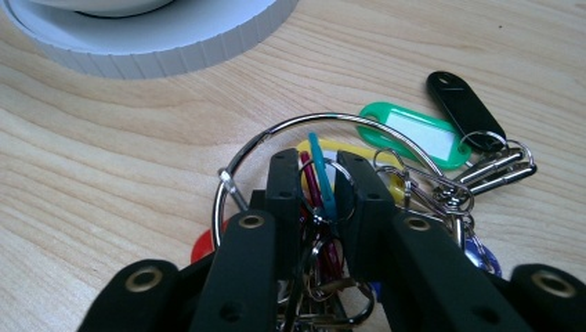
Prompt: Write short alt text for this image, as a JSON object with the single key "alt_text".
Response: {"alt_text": "Black gripper fingers over a large metal key ring with colourful tags on a wood-grain table"}

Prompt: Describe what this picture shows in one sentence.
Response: A black two-fingered gripper reaches over a large metal ring of keys with colourful tags on a light wood-grain table, with part of a round white object at the top left.

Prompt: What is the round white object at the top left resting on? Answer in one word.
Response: Table

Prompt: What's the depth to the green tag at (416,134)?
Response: 5.0 inches

